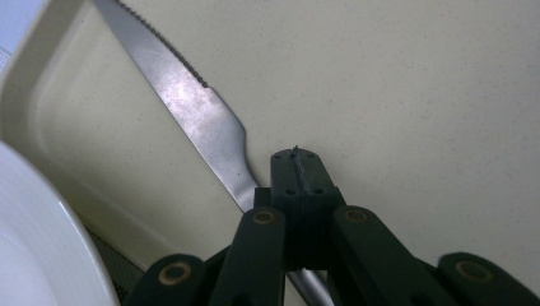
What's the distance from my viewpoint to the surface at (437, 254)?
10.6 cm.
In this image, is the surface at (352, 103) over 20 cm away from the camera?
No.
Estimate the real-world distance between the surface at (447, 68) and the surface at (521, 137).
3.8 cm.
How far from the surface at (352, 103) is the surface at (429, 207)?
5.0 cm.
